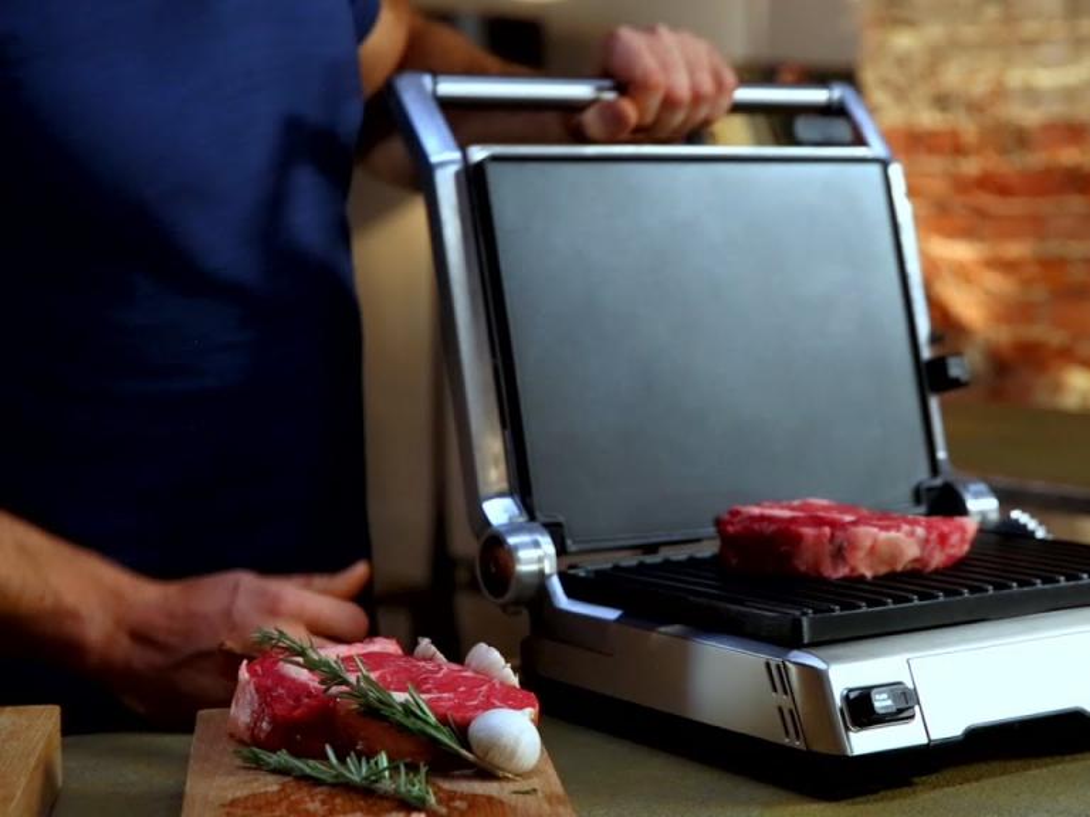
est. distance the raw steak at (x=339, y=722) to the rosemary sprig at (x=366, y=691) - 0.03 m
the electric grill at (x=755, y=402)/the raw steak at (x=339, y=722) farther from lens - the electric grill
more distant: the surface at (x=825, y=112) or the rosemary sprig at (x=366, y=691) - the surface at (x=825, y=112)
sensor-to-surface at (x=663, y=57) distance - 1.87 m
